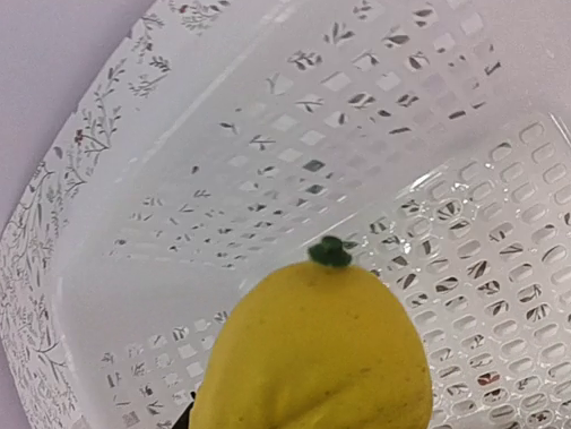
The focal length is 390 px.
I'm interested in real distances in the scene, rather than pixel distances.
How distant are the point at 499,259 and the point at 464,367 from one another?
0.169 feet

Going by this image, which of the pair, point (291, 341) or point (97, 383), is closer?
point (291, 341)

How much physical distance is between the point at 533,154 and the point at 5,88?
0.42 m

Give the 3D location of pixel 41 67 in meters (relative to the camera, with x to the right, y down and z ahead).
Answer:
(-0.231, -0.140, 0.297)

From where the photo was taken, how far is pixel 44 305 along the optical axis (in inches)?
17.21

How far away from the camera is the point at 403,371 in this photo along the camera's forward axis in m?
0.06

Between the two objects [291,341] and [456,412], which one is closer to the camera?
[291,341]

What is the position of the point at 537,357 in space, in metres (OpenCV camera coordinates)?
(0.108, 0.061, 0.133)

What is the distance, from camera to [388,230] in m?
0.17

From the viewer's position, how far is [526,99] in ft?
0.42

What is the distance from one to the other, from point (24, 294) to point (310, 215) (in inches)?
20.83

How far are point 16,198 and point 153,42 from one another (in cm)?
38.5

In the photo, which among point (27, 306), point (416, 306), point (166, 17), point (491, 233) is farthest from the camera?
point (27, 306)

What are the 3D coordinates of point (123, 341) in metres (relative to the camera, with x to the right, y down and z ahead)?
(-0.077, 0.060, 0.166)

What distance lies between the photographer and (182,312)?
188 millimetres

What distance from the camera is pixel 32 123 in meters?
0.36

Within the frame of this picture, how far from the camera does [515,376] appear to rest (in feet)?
0.45

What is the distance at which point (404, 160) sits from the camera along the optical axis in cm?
16.0

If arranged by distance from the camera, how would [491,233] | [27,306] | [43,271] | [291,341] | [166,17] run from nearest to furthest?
[291,341]
[491,233]
[166,17]
[43,271]
[27,306]

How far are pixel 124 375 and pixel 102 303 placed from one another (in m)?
0.04

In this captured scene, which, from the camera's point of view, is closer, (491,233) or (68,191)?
(491,233)

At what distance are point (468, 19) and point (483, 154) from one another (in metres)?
0.06

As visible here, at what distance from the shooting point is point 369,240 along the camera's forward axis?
177 mm
